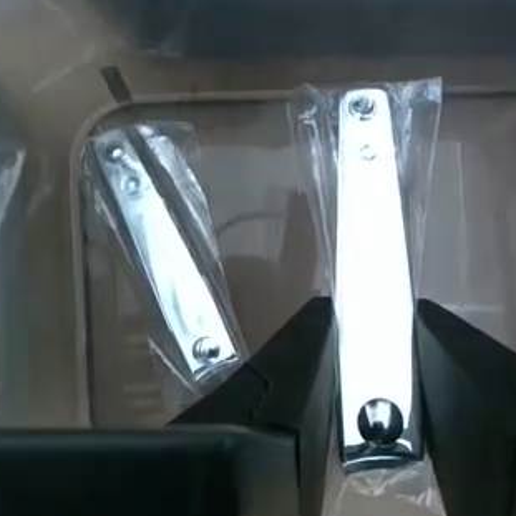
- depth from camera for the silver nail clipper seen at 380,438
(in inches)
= 3.5
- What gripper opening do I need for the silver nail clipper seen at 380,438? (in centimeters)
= 1.3
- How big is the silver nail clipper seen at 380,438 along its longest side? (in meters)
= 0.073
